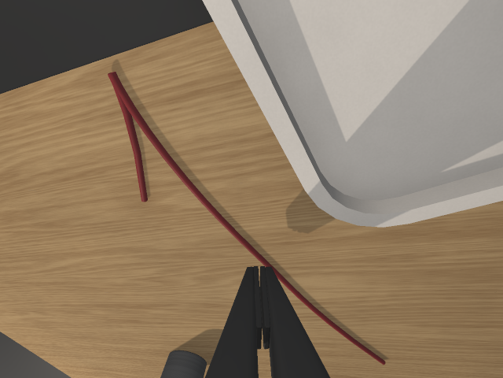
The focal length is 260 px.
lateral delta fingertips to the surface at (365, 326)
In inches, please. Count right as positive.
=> 3.0
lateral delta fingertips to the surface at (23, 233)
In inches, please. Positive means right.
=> -6.2
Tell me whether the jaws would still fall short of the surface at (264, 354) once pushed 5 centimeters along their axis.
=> No.
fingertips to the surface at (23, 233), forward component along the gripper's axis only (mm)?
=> 48
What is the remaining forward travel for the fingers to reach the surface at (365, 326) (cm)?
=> 1.5
